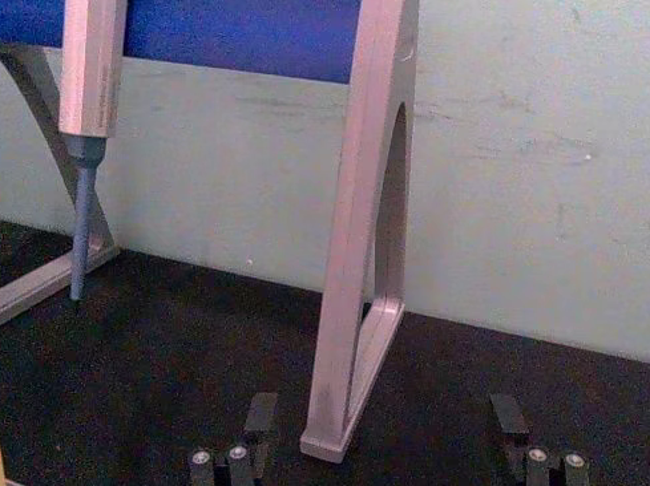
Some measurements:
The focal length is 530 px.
pixel (468, 229) range from camera: 40.2 cm
pixel (45, 392) distance to camera: 34.9 cm
pixel (375, 329) range from camera: 39.1 cm
camera range to pixel (8, 388): 35.1 cm
distance pixel (338, 408) to pixel (45, 392): 19.6 cm
distance from camera to pixel (465, 360): 37.8 cm
